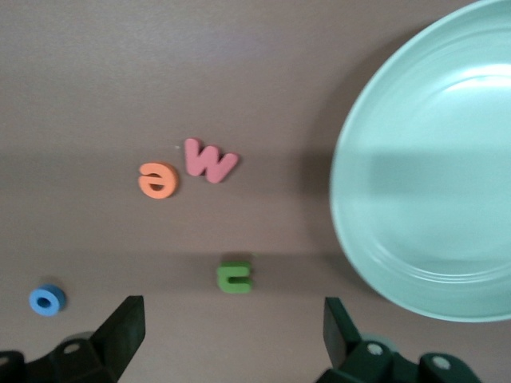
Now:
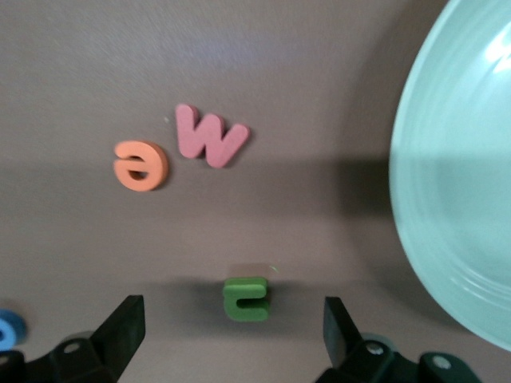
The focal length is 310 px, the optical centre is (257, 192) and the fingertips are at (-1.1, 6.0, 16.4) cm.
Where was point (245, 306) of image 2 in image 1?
[233, 282]
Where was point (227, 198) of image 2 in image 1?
[221, 203]
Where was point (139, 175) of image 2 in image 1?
[157, 187]
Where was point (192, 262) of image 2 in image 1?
[195, 249]
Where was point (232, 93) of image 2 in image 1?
[227, 127]
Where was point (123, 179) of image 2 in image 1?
[145, 190]
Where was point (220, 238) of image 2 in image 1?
[215, 232]
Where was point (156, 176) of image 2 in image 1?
[169, 188]
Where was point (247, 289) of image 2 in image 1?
[234, 269]
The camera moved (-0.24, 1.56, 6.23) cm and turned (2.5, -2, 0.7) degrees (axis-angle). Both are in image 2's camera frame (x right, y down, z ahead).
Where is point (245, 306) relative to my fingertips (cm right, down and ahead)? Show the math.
Same point in image 1: (233, 282)
Lens distortion: small
Corrected for the turn = (233, 282) rotated by (-2.5, 2, -0.7) degrees = (245, 297)
Parallax in y = 297 - 306 = -9 px, too small to triangulate
Depth by eye ≈ 17.1 cm
Right of the camera = (x - centre x) * depth / focal length = (245 - 257) * 17.1 / 310 = -0.7 cm
Down from the camera = (y - centre y) * depth / focal length = (306 - 192) * 17.1 / 310 = 6.3 cm
From the fingertips = (right, down, depth) - fingertips = (-0.7, 6.3, 17.1) - (-1.1, 6.0, 16.4) = (0.4, 0.3, 0.7) cm
Would closing now pinch that exact spot? maybe
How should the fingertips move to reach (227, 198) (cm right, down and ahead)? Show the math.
Same point in image 1: (221, 203)
Lens distortion: small
Corrected for the turn = (221, 203) rotated by (-2.5, 2, -0.7) degrees = (232, 217)
Parallax in y = 217 - 198 = 19 px
Pixels from centre = 217 - 192 = 25 px
Depth = (focal length * move down - pixels from centre * move ahead) / parallax = (310 * 1.56 - 25 * 6.23) / 19 = (483.6 - 155.75) / 19 = 327.85 / 19 = 17.3 cm
Right of the camera = (x - centre x) * depth / focal length = (227 - 257) * 17.3 / 310 = -1.7 cm
Down from the camera = (y - centre y) * depth / focal length = (198 - 192) * 17.3 / 310 = 0.3 cm
From the fingertips = (right, down, depth) - fingertips = (-1.7, 0.3, 17.3) - (-1.1, 6.0, 16.4) = (-0.6, -5.7, 0.9) cm
Would closing now pinch that exact spot? no
